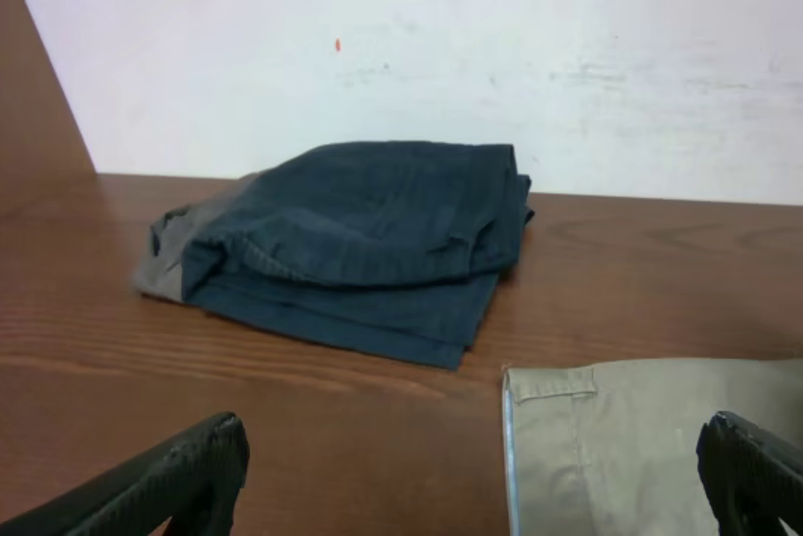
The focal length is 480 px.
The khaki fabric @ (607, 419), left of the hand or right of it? Right, I think.
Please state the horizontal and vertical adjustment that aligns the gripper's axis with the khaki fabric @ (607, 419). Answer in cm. You'd move 8.3 centimetres to the right and 14.6 centimetres down.
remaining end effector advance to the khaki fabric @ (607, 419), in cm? 16.0 centimetres or so.
